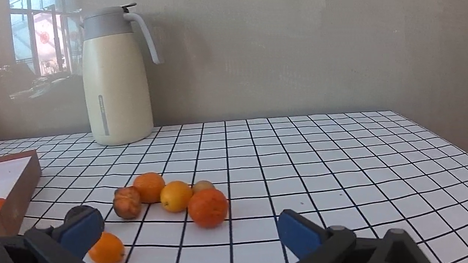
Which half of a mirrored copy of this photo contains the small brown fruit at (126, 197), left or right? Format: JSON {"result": "right"}
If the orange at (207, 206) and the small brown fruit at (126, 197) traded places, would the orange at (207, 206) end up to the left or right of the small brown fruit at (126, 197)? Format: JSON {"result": "left"}
